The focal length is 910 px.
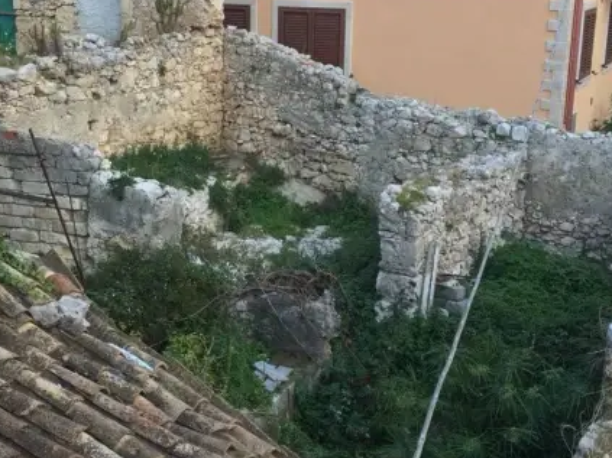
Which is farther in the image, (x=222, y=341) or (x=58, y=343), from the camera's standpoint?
(x=222, y=341)

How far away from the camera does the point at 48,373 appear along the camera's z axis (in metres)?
4.35

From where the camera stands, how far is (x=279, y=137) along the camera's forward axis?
12.1 metres

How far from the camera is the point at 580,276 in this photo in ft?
29.6

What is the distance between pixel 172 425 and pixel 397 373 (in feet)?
12.6

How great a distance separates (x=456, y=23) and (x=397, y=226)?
790 centimetres

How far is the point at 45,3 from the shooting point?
13.4 metres

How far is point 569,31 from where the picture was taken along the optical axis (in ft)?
47.5

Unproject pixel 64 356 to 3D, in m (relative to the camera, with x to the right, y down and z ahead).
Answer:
(-1.23, 0.65, 4.54)

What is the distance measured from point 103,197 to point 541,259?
447 cm

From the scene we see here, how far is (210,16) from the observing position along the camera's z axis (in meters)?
12.1

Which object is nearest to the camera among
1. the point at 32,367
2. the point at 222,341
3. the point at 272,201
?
the point at 32,367

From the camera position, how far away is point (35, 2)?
13522mm

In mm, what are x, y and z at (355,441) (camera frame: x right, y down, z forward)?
(395, 1716, 7331)

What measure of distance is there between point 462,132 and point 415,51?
19.0ft

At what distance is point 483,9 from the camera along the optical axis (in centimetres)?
1488

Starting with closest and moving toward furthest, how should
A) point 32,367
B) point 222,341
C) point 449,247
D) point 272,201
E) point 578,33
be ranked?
point 32,367 < point 222,341 < point 449,247 < point 272,201 < point 578,33

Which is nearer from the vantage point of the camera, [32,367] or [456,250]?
[32,367]

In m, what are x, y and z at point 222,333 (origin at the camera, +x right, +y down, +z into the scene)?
(-0.69, 0.85, 7.38)

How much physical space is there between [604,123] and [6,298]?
15.3 metres

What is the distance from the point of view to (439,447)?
21.7 feet

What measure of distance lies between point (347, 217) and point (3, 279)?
6.36 m

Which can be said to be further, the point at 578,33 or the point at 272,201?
the point at 578,33
